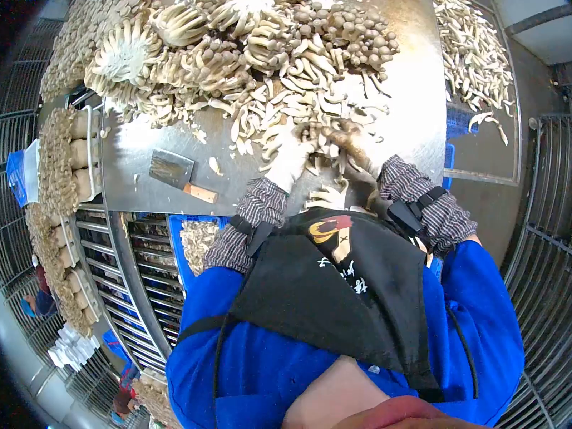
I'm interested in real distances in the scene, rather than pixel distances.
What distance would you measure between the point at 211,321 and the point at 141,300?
104.5 centimetres

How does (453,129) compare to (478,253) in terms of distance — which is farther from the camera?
(453,129)

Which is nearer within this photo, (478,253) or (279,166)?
(478,253)

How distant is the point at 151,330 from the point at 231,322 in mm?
1173

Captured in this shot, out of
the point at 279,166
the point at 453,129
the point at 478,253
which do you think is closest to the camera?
the point at 478,253

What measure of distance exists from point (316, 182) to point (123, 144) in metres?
0.744

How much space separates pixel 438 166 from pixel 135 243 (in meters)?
1.918

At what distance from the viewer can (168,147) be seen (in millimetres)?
621

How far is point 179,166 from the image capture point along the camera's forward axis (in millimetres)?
622

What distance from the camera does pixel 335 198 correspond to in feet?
1.796

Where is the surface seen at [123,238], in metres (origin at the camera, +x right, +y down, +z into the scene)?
(-0.832, 0.122, 0.883)

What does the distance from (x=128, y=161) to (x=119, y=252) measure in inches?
20.23

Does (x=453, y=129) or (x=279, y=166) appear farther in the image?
(x=453, y=129)

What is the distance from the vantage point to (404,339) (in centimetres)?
16.6

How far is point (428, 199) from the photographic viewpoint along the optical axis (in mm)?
331

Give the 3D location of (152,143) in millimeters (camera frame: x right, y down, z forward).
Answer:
(-469, -241, 626)

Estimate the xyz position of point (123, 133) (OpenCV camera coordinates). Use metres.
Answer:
(-0.644, -0.307, 0.634)

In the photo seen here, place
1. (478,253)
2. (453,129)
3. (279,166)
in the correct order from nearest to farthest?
(478,253) < (279,166) < (453,129)

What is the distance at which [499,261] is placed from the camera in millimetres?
1290

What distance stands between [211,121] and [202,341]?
567 millimetres

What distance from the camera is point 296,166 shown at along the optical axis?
0.436 metres

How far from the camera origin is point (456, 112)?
57.3 centimetres

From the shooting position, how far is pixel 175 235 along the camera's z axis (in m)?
1.299
